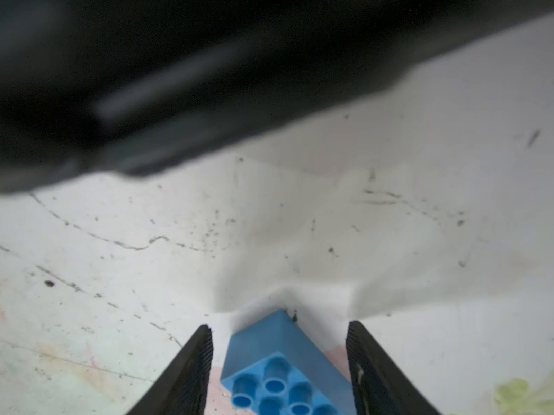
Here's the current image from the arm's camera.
<question>I want to know how far the spot at pixel <116, 342> is from the camera. Give it in centimetres.</question>
<answer>11.9 cm</answer>
<question>Please verify whether the lens is less than 9 cm from the spot at pixel <308, 110>. Return a boolean.</question>
<answer>True</answer>
<question>Give me the range from the camera to the light-blue oblong brick seen at <271, 358>. Give it in centimetres.</question>
<answer>9.0 cm</answer>
<question>Tell me if the spot at pixel <542, 229> is nearer to the camera than 4 cm. Return a boolean.</question>
<answer>False</answer>
<question>Please identify which of the spot at pixel <505, 44> and the spot at pixel <496, 382> is nearest the camera.</question>
<answer>The spot at pixel <505, 44></answer>
<question>How far is it from the light-blue oblong brick seen at <271, 358> over to the spot at pixel <459, 111>, in centimetres?</question>
<answer>10.1 cm</answer>
